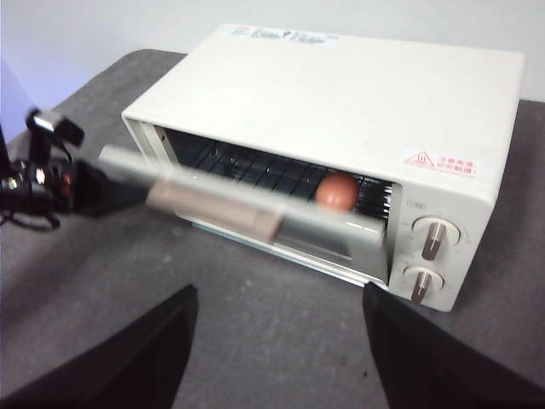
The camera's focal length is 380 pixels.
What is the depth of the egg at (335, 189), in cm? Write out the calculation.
Physical size ~ 4.3 cm
Opposite edges: (319, 186), (357, 195)
Size in pixels = sqrt((357 - 319)**2 + (195 - 186)**2) = 39 px
Depth = focal length * physical size / size in pixels = 380 * 4.3 / 39 = 41.9 cm
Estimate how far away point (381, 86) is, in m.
0.368
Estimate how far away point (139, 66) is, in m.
0.900
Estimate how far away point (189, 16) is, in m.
0.812
